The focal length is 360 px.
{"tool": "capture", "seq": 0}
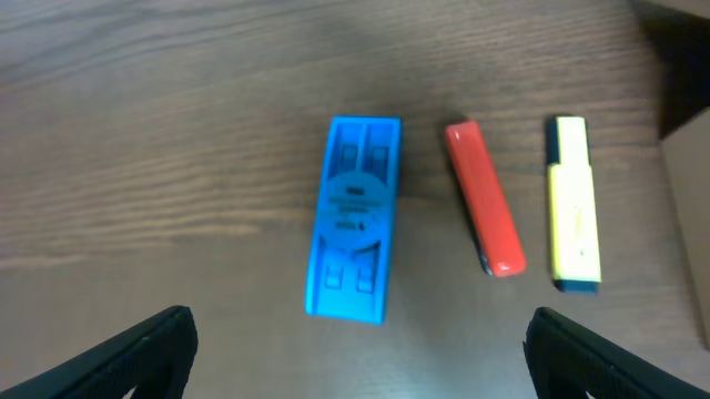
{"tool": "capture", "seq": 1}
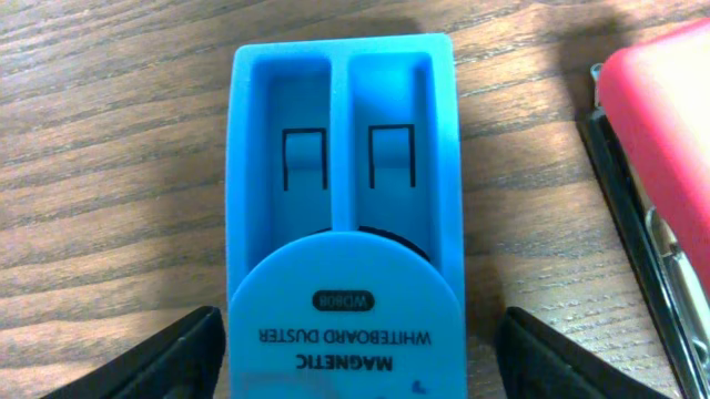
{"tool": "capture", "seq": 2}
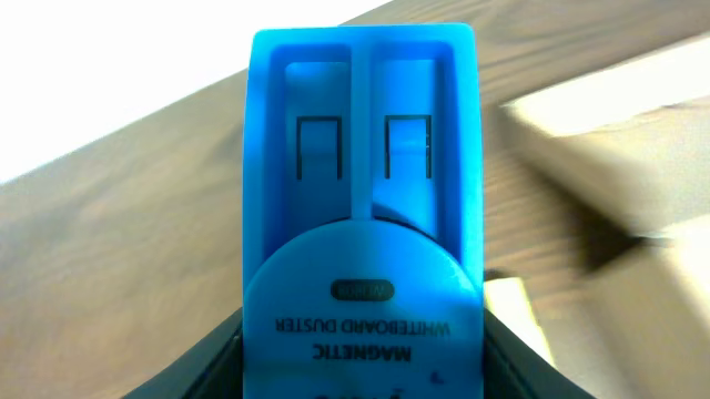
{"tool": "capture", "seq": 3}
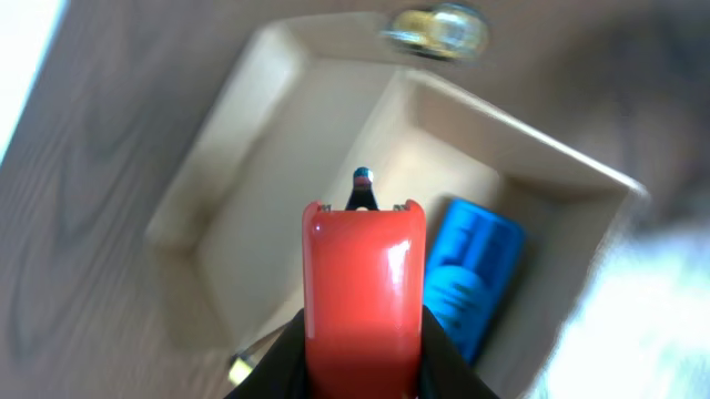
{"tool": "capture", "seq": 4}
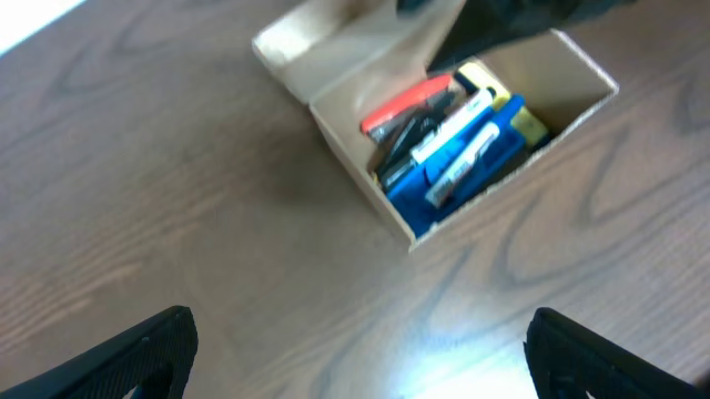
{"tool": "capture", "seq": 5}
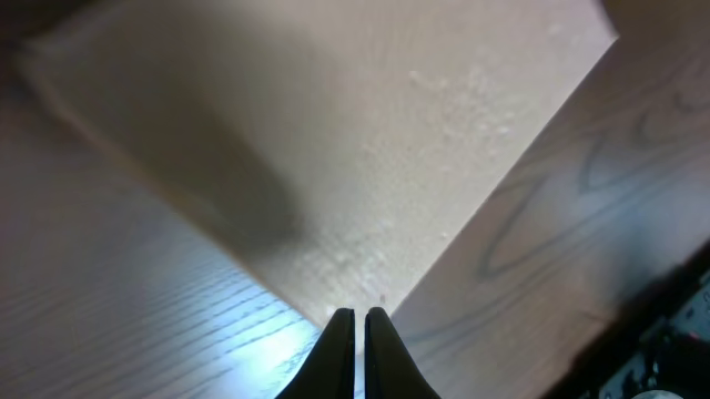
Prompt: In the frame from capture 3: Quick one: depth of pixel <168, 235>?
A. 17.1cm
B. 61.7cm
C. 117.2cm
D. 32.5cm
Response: D

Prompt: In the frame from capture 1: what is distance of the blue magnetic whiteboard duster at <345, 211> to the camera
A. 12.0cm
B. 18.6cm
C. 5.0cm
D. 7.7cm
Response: D

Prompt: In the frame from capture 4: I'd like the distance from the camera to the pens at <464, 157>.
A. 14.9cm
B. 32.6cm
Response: B

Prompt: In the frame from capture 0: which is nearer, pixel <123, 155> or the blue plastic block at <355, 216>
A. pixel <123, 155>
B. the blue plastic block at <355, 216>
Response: B

